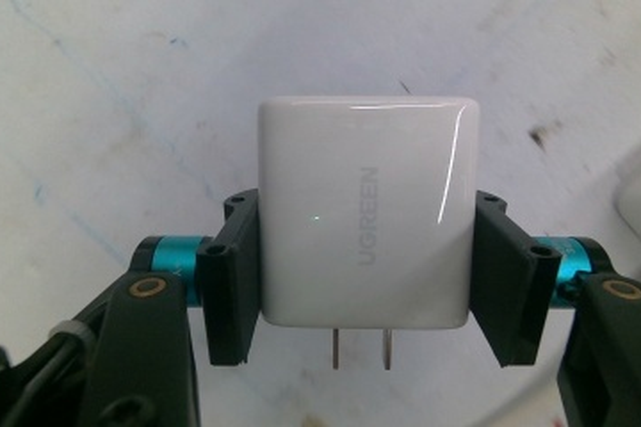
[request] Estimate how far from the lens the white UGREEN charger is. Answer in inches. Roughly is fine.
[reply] The camera is 3 inches from the white UGREEN charger.
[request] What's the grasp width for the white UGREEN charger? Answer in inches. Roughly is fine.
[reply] I'd say 2 inches.
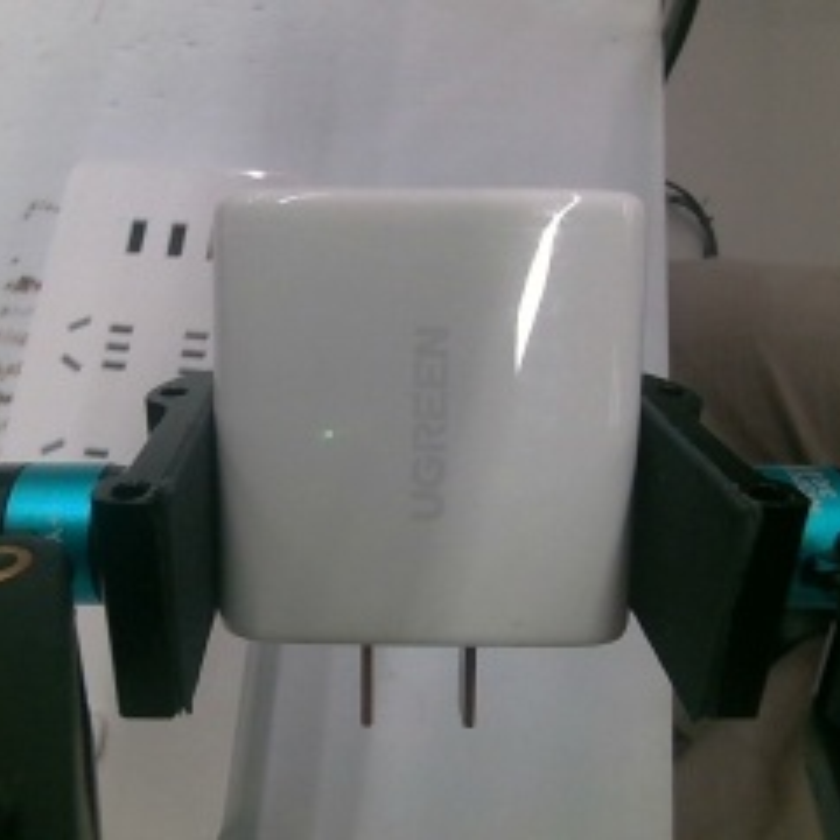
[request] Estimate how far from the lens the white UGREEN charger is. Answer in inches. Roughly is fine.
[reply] The camera is 3 inches from the white UGREEN charger.
